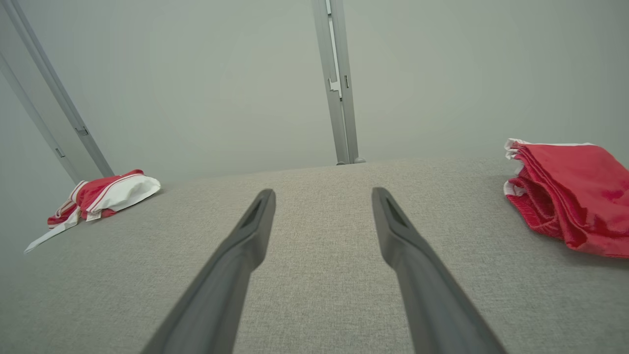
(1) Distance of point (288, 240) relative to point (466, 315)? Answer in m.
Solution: 0.251m.
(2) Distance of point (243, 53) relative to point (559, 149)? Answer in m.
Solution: 0.670m.
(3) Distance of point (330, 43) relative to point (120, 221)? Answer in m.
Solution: 0.589m.
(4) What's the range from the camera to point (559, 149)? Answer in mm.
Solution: 282mm.
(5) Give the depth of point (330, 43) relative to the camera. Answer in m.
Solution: 0.596m.
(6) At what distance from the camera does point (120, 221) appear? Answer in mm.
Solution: 419mm.
